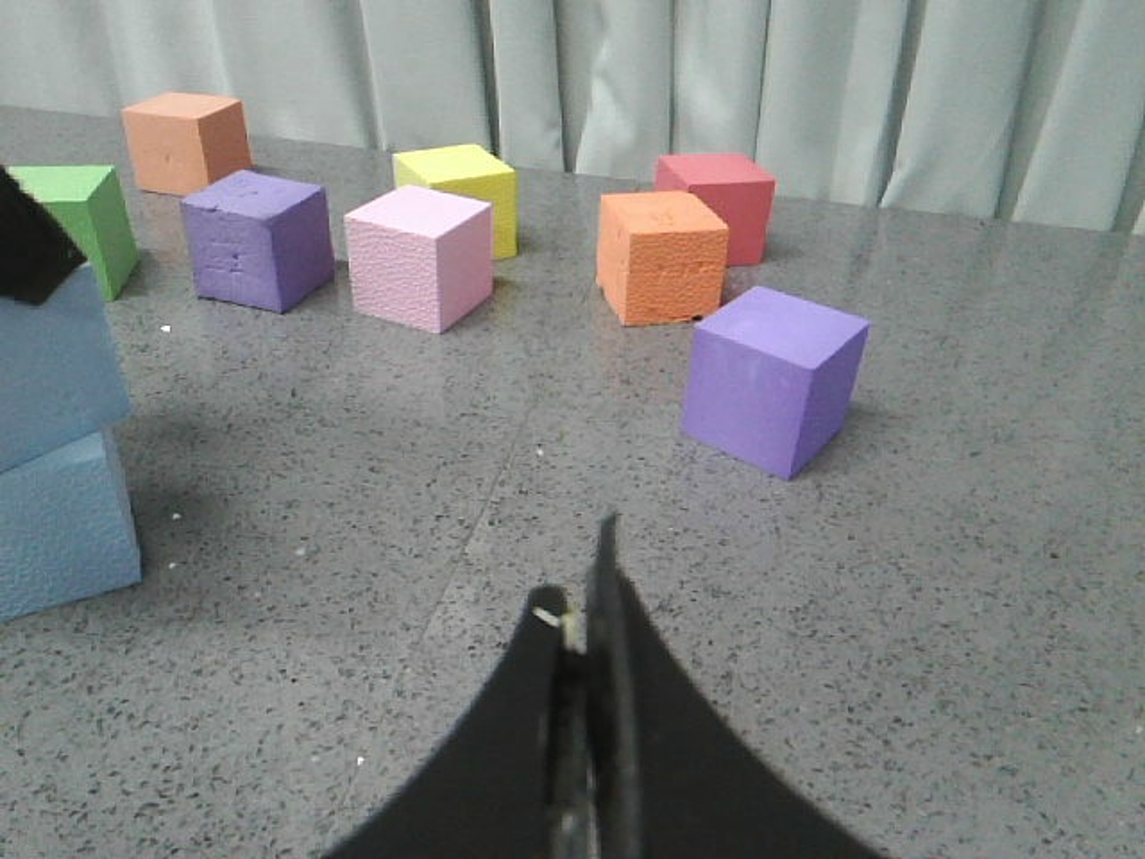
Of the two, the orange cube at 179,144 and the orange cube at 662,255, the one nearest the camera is the orange cube at 662,255.
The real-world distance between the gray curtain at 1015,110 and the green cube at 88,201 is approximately 0.638 m.
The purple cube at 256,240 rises 0.060 m from the table.
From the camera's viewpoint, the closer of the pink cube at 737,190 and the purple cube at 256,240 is the purple cube.
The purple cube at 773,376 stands 0.060 m high.
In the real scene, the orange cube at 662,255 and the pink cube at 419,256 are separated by 0.138 m, point to point.
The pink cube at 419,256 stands 0.061 m high.
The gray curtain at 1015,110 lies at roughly 0.670 m from the camera.
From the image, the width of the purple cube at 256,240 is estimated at 0.078 m.
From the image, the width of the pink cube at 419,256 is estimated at 0.083 m.
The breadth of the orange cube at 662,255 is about 0.082 m.
